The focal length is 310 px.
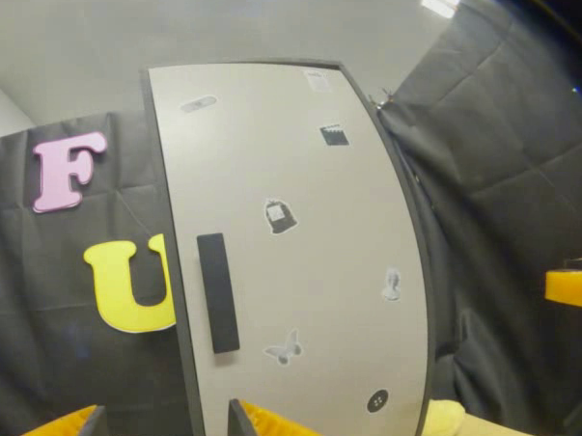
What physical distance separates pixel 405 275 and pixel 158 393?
30.63 inches

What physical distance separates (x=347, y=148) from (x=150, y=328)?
2.446 feet

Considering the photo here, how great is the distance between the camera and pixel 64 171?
0.87m

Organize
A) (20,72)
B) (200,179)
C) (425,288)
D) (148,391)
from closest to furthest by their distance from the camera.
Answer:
1. (200,179)
2. (425,288)
3. (148,391)
4. (20,72)

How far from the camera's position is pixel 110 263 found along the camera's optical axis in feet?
2.62

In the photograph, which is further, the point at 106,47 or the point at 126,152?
the point at 106,47

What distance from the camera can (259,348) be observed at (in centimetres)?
36.5

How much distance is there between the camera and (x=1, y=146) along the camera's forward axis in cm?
81.4

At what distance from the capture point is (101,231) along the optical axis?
0.84 m

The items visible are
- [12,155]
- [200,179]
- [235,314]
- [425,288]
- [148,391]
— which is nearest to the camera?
[235,314]

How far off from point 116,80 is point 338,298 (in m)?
2.57

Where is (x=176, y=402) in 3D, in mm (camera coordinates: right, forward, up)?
(-295, 720, -629)

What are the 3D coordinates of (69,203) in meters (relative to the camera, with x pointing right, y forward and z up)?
(-0.727, 0.841, 0.081)

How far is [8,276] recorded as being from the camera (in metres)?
0.65

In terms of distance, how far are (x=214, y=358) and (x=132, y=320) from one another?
560 mm

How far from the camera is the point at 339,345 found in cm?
39.8

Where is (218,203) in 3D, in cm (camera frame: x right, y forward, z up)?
(-9.7, 41.0, 2.3)

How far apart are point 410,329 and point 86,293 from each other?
0.87 m

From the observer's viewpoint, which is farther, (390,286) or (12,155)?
(12,155)

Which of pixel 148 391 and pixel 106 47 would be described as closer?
pixel 148 391

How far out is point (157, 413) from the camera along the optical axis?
2.260 ft

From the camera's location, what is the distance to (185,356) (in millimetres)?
342

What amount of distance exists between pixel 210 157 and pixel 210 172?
0.090ft
